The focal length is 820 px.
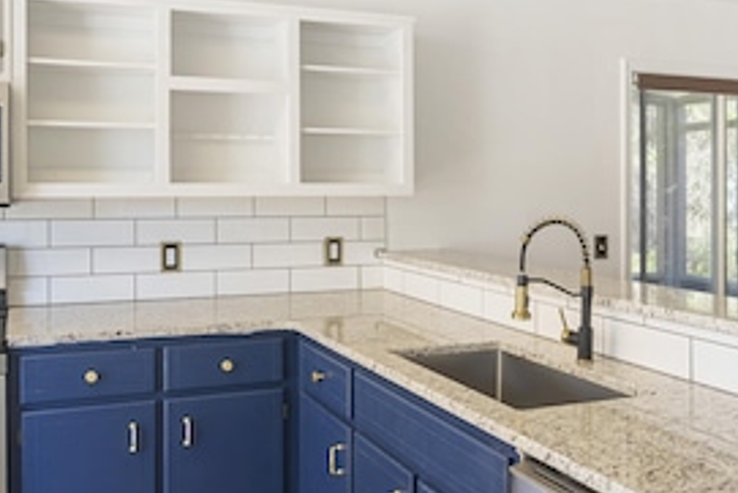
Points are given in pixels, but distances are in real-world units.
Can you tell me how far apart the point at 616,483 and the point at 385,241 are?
2.33m

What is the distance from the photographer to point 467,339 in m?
2.58

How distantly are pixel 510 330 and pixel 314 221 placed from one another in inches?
45.8

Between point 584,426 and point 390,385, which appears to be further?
point 390,385

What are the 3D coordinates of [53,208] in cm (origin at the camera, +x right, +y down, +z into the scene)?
(-120, -15, 308)

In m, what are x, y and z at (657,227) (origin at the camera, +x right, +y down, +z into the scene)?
(1.53, -0.12, 4.34)

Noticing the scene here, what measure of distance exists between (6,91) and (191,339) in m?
1.04

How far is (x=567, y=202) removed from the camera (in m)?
4.04

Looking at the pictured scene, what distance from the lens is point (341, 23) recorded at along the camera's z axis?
3.24 metres

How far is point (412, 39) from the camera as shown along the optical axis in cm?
340

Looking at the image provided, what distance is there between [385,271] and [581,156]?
120 centimetres

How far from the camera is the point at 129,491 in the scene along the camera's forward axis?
2.73m

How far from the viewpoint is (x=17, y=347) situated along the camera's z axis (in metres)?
2.56

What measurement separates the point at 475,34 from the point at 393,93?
64 centimetres

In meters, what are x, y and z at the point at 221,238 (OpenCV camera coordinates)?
(-0.61, -0.04, 3.37)

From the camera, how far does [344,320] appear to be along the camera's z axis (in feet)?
9.49

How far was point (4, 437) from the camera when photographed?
2.55 metres

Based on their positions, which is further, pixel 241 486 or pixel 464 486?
pixel 241 486

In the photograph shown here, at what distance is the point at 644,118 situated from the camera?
4.23 m

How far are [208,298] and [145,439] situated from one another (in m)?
0.75

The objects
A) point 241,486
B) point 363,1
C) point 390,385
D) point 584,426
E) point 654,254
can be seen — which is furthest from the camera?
point 654,254

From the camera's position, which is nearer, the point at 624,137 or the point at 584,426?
the point at 584,426

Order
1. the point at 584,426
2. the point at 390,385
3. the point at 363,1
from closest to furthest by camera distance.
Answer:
the point at 584,426, the point at 390,385, the point at 363,1
